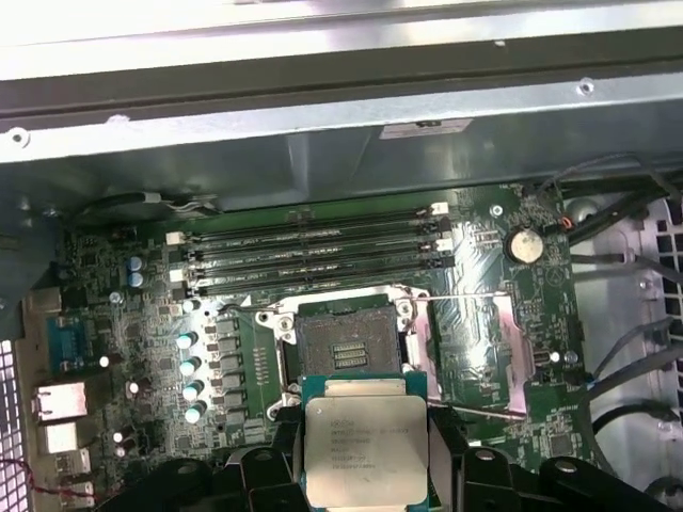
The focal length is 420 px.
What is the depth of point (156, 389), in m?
0.24
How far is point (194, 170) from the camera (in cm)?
16.9
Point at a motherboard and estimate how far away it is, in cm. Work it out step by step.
Location: (205, 315)
Endpoints: (51, 371), (579, 321)
Size in pixels = √((579 - 51)² + (371 - 321)²) = 530 px
Real size ≈ 30.7 cm
Depth = focal length · real size / size in pixels = 420 · 30.7 / 530 = 24.3 cm
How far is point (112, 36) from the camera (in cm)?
26.2
